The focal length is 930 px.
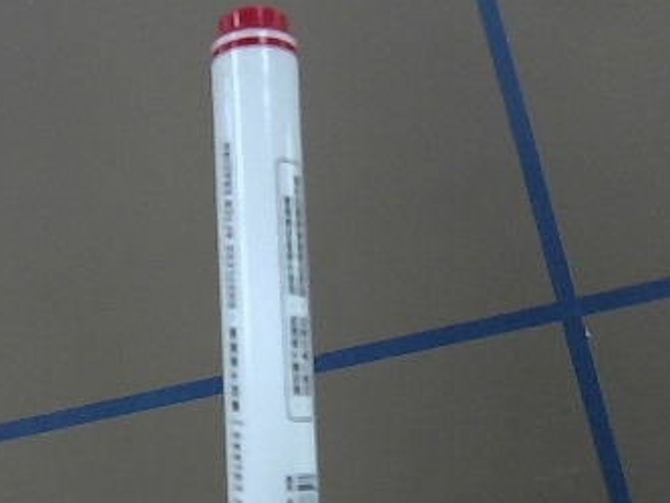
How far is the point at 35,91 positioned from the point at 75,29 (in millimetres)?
43

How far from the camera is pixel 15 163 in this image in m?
0.523

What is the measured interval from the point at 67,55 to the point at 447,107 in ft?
0.711

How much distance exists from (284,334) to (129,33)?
41.7 cm

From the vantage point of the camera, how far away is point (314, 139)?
520 millimetres

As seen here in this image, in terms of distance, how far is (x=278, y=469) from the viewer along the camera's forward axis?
5.83 inches

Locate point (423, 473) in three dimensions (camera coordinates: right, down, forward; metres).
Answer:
(0.046, 0.117, 0.495)

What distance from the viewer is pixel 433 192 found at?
1.689 feet

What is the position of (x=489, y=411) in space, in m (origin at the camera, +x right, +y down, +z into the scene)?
(0.080, 0.084, 0.499)

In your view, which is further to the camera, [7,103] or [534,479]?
[7,103]

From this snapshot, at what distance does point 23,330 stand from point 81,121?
0.408 feet

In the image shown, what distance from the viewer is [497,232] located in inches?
20.11

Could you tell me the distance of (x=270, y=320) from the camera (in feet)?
0.501

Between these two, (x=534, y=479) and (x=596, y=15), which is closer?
(x=534, y=479)

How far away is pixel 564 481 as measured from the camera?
49.3 centimetres

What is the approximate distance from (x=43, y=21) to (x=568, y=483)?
0.386 meters

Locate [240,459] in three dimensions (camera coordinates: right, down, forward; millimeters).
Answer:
(-15, 34, 150)

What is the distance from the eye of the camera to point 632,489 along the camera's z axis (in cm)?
49.3

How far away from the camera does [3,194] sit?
521 mm

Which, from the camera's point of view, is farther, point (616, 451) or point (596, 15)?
point (596, 15)
